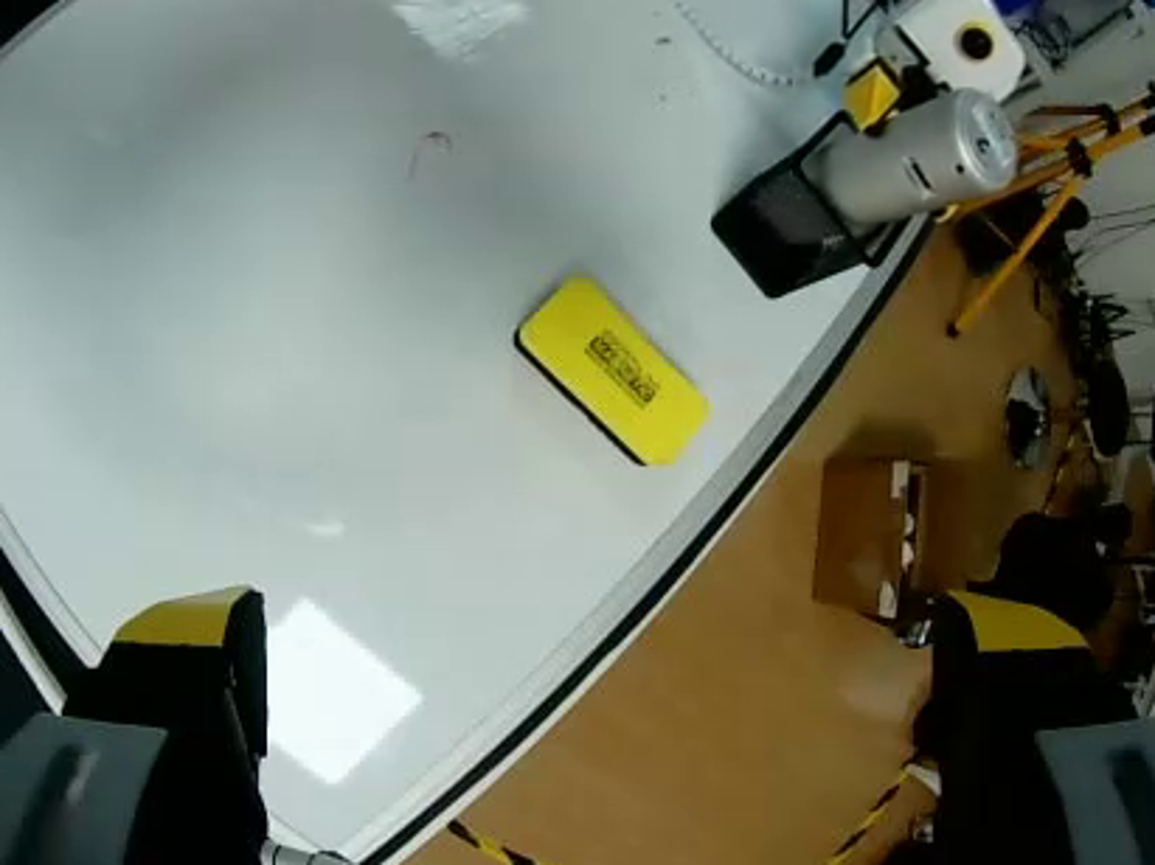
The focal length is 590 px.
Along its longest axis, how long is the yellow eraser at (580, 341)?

4.2 inches.

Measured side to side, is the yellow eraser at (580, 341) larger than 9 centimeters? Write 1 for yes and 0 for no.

0

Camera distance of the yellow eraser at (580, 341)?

12.3 inches.

